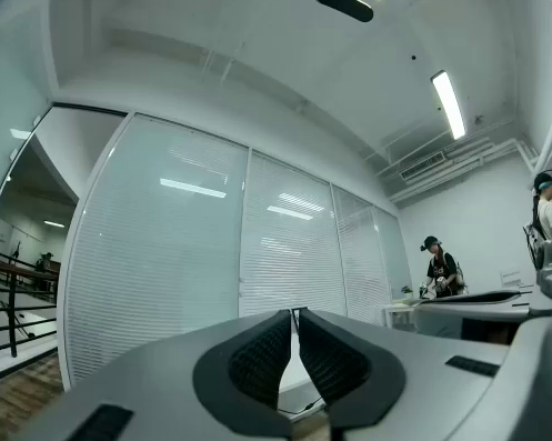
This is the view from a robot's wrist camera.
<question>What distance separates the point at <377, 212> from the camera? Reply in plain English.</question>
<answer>Somewhere near 8.4 feet.</answer>
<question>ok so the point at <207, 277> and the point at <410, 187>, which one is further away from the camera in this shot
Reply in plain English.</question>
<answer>The point at <410, 187> lies farther out.</answer>
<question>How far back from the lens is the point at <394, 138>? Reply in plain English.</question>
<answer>7.8 feet, roughly.</answer>
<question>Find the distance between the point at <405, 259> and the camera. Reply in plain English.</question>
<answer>Maybe 8.6 feet.</answer>
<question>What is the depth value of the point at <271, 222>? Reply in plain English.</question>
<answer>It's 4.8 feet away.</answer>
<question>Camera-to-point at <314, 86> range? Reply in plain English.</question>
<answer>It's roughly 6.2 feet from the lens.</answer>
